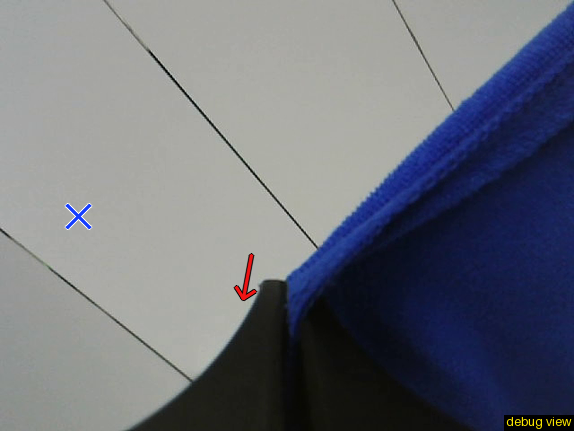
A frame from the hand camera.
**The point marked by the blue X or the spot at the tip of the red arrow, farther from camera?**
spot at the tip of the red arrow

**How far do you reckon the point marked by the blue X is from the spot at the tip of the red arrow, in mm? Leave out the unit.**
340

